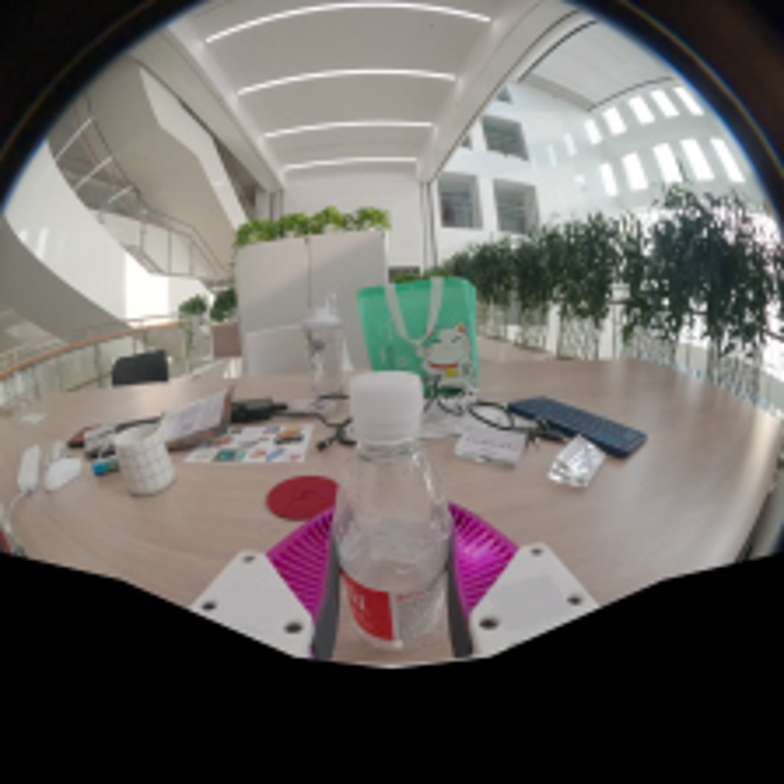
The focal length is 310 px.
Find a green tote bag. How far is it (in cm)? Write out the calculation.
Position in the image: (425, 327)
Edges: (364, 337), (475, 331)
Apparent size = √((475 - 364)² + (337 - 331)²) = 111 px
Actual size ≈ 24.2 cm
Distance = focal length · actual size / apparent size = 310 · 24.2 / 111 = 67.6 cm
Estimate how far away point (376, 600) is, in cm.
10.1
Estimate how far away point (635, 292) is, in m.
1.805
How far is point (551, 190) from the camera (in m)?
4.554
